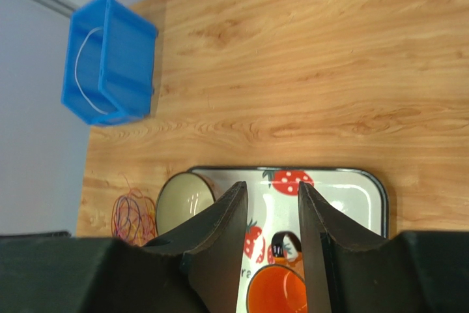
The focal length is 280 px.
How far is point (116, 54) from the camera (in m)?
0.540
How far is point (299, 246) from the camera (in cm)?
34.8
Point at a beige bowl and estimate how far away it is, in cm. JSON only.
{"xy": [186, 195], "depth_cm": 46.3}
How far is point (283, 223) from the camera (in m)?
0.406
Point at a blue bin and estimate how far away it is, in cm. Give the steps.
Pixel: (92, 98)
Edges: (66, 58), (152, 68)
Apparent size = sqrt((152 - 66)^2 + (68 - 58)^2) = 87 px
Physical size: about 18.1 cm
Distance = focal length * physical size / apparent size = 280 * 18.1 / 87 = 58.3 cm
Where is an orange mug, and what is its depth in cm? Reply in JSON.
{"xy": [277, 291], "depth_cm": 36.1}
